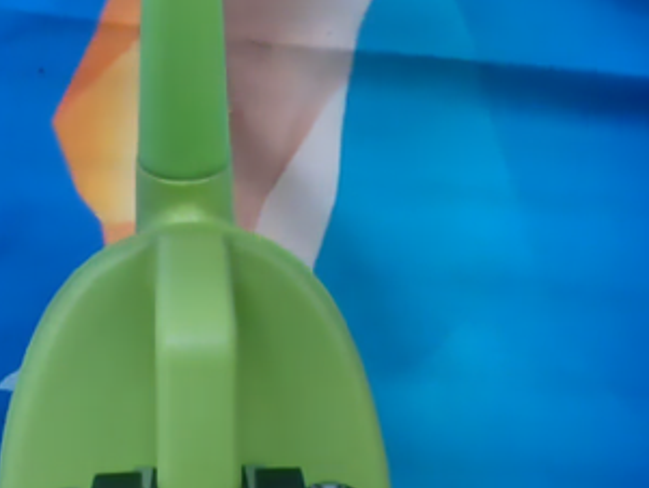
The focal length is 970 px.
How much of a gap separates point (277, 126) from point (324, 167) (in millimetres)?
29

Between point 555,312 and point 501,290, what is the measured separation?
26 millimetres

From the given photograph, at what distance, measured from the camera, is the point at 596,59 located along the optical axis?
0.463m

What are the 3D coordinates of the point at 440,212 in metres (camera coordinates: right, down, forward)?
(0.053, -0.014, 0.454)

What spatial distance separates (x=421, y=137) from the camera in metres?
0.453

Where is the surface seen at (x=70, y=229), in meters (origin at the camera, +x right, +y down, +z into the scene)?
(-0.115, -0.006, 0.432)

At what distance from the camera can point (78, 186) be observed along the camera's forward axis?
1.420ft

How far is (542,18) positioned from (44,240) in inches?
9.86

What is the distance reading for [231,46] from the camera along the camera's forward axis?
443mm

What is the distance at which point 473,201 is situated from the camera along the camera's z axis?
0.456 metres

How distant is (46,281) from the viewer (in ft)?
1.410

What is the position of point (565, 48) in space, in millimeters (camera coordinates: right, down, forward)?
(110, -90, 462)

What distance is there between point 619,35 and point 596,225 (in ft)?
0.289

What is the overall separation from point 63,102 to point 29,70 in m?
0.022

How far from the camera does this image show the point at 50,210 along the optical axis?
43.1 cm

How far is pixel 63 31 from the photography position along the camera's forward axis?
0.434 m

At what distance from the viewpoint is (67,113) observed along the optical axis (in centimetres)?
43.3

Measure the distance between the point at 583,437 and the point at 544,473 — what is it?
0.079 feet
